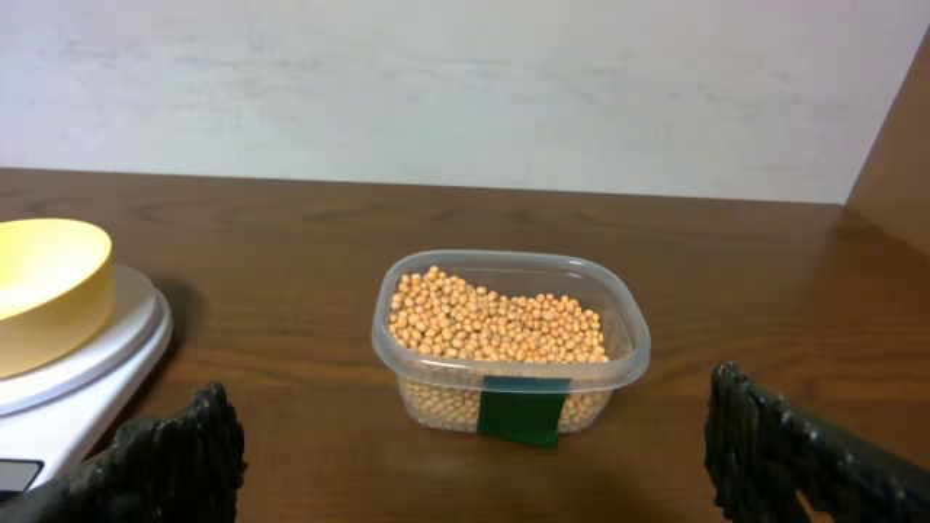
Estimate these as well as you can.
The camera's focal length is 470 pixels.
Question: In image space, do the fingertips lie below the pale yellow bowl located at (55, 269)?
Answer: yes

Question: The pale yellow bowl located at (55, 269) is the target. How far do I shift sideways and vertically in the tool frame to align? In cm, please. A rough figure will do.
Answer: 27 cm to the left, then 7 cm down

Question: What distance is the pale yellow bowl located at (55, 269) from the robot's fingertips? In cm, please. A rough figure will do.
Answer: 35 cm

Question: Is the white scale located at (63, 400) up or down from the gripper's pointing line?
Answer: down

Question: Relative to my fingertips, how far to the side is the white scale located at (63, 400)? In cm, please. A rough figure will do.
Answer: 23 cm to the left

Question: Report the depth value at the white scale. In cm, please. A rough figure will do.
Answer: 27 cm

